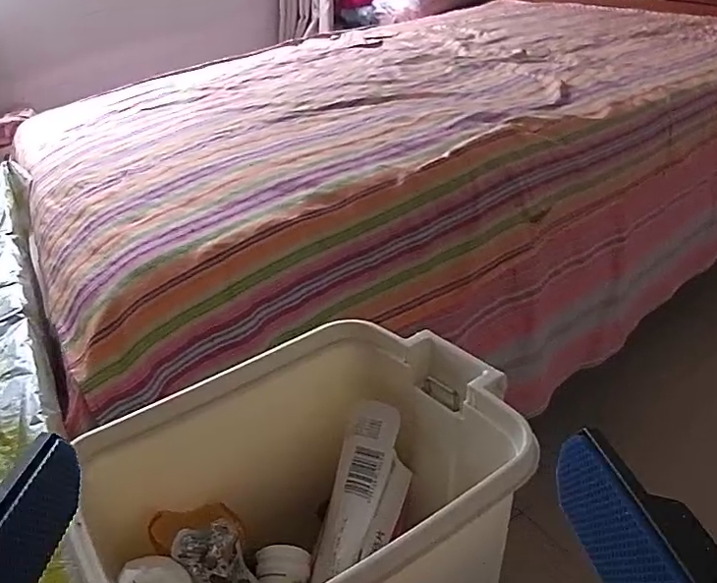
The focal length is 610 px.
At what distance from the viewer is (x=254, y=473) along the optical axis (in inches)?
14.28

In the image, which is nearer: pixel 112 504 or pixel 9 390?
pixel 112 504

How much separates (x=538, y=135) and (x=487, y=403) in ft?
1.592

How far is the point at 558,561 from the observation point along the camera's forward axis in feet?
2.032

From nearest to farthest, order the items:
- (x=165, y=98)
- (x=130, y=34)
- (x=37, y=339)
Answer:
1. (x=37, y=339)
2. (x=165, y=98)
3. (x=130, y=34)

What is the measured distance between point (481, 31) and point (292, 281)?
1.304m

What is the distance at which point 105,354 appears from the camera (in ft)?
1.460

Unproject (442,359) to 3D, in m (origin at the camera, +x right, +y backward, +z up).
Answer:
(0.047, -0.337, -0.038)

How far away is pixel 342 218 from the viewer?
0.556 meters

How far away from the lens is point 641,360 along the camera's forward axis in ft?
3.191

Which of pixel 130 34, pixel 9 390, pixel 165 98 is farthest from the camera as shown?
pixel 130 34

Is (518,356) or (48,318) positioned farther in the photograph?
(518,356)

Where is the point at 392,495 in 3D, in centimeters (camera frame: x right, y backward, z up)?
(2.1, -33.7, -11.8)

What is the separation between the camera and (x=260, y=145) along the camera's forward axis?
2.461ft

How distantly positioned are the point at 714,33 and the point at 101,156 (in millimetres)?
1486

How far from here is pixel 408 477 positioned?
35.2 cm

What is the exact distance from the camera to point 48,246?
66.0cm

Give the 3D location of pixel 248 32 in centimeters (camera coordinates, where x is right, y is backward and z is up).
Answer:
(-55.1, -285.4, 132.0)

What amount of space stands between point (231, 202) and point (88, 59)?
2428 mm

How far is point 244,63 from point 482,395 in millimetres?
1421

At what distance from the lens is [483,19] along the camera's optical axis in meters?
1.809

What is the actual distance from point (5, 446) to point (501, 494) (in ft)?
0.925

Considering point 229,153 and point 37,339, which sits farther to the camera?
point 229,153
